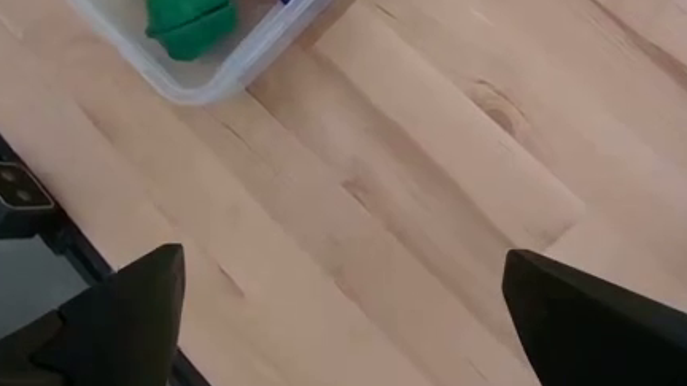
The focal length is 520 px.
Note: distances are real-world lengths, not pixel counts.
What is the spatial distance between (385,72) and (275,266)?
0.463 ft

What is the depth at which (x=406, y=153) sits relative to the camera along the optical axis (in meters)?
0.323

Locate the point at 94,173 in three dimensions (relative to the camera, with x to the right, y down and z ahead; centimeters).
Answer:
(-17.4, -1.3, 34.2)

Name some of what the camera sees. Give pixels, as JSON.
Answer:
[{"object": "tub", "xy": [204, 77]}]

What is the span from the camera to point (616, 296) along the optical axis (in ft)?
0.288

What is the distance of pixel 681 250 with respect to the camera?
1.003 feet

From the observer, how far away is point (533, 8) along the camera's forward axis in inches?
12.65

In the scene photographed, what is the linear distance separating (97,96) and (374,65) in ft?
0.636

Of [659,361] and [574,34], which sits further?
[574,34]

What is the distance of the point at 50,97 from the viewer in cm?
35.0

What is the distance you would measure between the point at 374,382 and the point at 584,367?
0.243 m

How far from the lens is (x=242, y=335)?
325 millimetres

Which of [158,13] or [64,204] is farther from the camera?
[64,204]

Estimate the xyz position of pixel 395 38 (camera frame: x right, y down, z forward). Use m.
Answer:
(0.032, -0.098, 0.328)

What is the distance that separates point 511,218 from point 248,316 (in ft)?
0.564

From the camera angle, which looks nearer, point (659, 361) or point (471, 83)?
point (659, 361)

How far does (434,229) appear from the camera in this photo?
318 millimetres

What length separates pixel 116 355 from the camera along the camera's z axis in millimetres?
70
